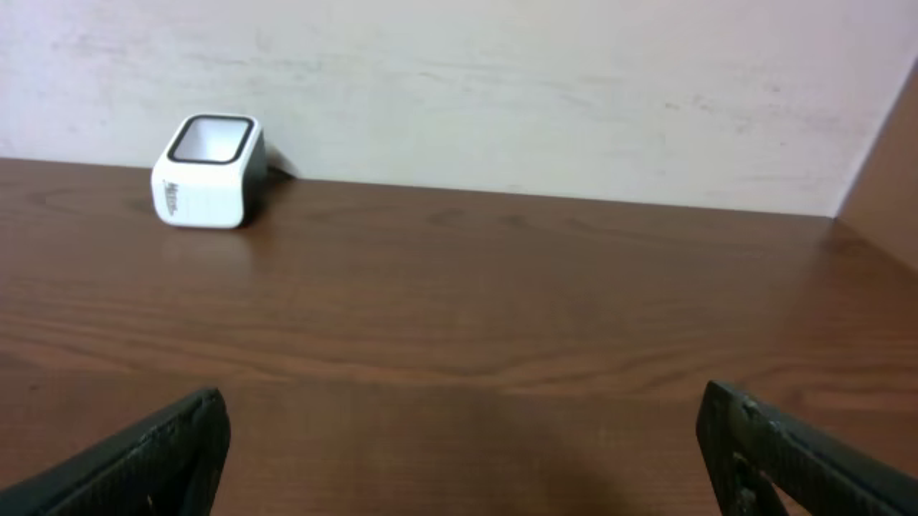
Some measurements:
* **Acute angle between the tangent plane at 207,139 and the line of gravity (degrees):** 66°
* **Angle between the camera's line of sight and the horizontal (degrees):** 32°
